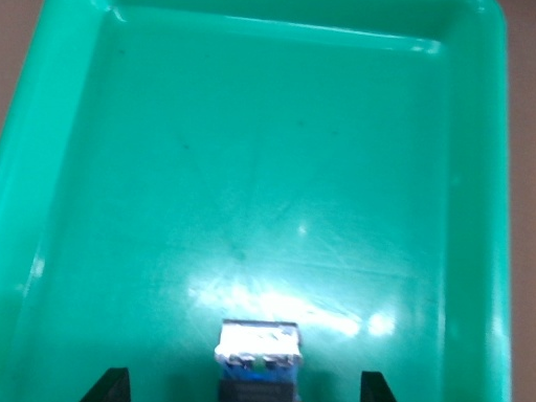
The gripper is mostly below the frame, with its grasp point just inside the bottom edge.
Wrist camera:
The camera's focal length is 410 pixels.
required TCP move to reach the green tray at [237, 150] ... left by 0.4 inches, then up by 3.9 inches, then forward by 3.0 inches
